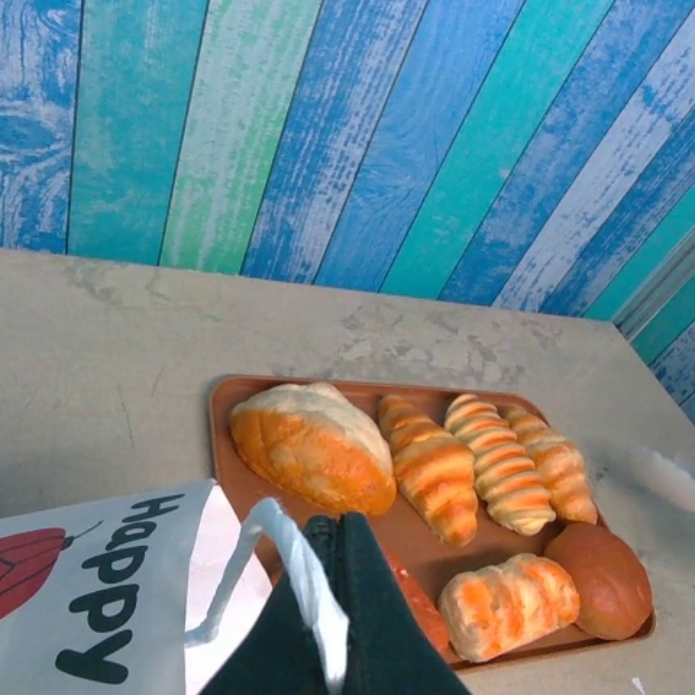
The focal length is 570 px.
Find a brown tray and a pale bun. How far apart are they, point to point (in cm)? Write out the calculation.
Brown tray: pixel (403, 532), depth ~ 47.4 cm
Pale bun: pixel (303, 437), depth ~ 43.8 cm
Offset across the image ~ 11.8 cm
Depth offset = 47.4 - 43.8 = 3.6 cm
Distance = sqrt(offset across the image**2 + depth offset**2) = sqrt(11.8**2 + 3.6**2) = 12.3 cm
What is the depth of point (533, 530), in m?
0.50
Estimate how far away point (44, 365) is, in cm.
46.9
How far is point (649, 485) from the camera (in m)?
0.62
